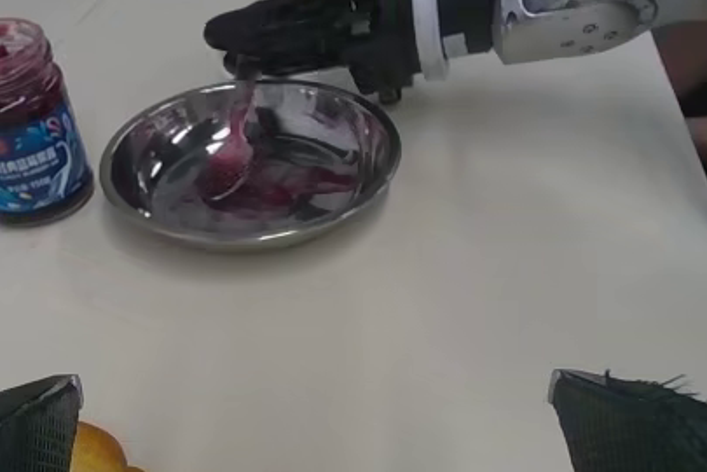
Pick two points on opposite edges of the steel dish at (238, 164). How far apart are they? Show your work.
Actual size ~ 13.6 cm
Edges: (100, 164), (398, 164)
Apparent size = 398 - 100 = 298 px
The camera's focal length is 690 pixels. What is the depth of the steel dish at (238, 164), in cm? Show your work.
Distance = focal length * actual size / apparent size = 690 * 13.6 / 298 = 31.5 cm
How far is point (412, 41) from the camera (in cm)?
31.1
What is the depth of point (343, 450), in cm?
22.7
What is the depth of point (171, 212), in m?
0.324
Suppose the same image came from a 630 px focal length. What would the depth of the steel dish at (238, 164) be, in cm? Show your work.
Distance = focal length * actual size / apparent size = 630 * 13.6 / 298 = 28.8 cm
